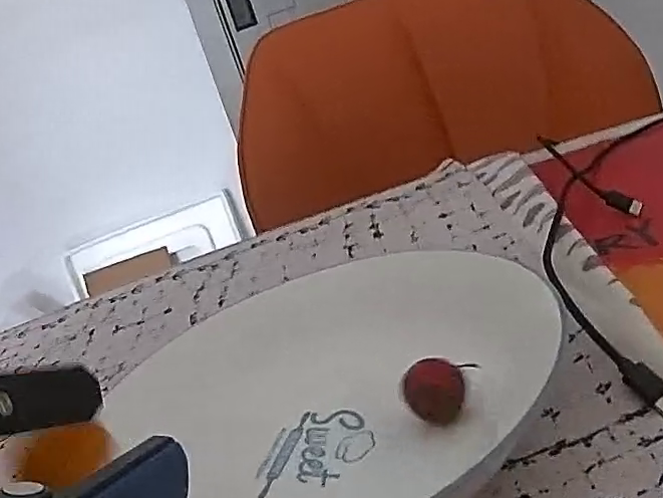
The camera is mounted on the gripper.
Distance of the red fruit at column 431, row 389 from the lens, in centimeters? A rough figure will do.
28 cm.
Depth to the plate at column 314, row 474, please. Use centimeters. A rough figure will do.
Approximately 28 cm.
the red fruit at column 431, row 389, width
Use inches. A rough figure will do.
1 in
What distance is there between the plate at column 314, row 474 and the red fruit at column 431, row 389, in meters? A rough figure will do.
0.06 m or so.
